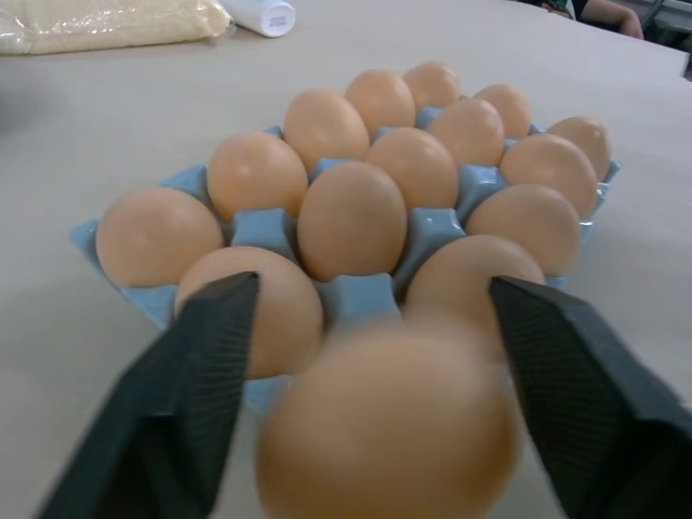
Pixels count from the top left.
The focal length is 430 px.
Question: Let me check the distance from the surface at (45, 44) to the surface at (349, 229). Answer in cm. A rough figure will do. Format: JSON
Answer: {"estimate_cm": 32}

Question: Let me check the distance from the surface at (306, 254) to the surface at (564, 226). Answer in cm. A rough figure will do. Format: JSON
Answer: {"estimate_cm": 9}

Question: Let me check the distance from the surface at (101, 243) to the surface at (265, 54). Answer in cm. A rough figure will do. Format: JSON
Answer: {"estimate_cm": 29}

